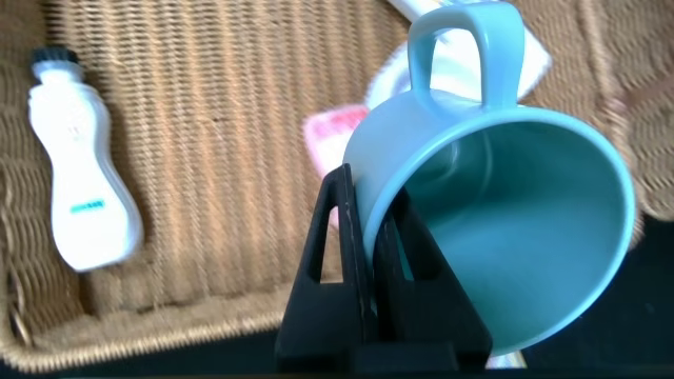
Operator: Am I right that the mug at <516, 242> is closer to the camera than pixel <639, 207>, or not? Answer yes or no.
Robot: Yes
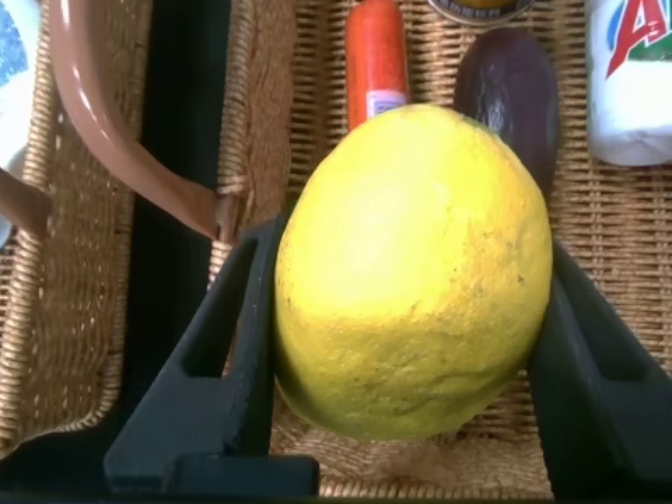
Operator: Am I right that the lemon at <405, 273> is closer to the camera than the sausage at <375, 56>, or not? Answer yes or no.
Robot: Yes
